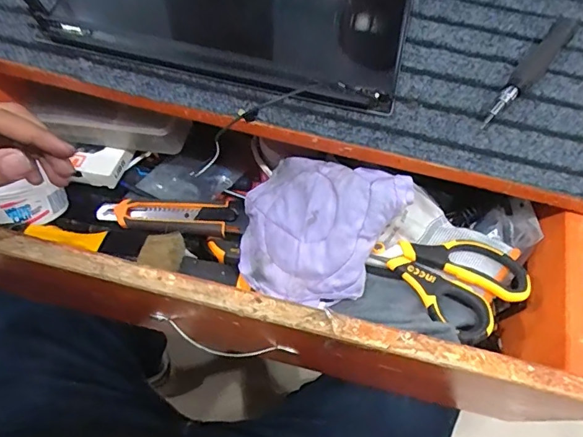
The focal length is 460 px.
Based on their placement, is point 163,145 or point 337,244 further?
point 163,145

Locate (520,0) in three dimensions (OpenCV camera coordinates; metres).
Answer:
(0.228, -0.217, 0.455)

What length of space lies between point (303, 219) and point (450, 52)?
0.686 feet

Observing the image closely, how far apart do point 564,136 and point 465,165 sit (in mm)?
95

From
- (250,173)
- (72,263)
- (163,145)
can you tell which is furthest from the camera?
(250,173)

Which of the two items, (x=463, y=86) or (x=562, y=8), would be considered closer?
(x=463, y=86)

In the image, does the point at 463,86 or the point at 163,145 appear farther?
the point at 163,145

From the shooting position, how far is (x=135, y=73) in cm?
39.5

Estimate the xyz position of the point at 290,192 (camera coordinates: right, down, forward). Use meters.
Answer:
(-0.001, -0.024, 0.419)

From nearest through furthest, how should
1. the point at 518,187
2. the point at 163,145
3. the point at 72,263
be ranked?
the point at 72,263, the point at 518,187, the point at 163,145

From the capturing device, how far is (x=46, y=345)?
491mm

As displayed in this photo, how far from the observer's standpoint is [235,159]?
531 millimetres

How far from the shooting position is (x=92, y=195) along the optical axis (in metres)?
0.55

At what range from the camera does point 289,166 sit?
433 millimetres

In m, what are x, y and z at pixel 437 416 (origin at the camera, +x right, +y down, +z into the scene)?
(0.158, 0.216, 0.497)

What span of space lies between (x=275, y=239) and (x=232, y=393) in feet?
2.28

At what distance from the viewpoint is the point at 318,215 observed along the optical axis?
0.39 meters

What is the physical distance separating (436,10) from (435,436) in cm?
44.0

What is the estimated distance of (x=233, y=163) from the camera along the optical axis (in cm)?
53.3

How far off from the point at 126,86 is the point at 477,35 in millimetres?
328

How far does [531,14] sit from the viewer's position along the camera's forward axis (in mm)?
448

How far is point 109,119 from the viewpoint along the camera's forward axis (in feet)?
1.50

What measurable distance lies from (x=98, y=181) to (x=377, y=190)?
0.31 meters
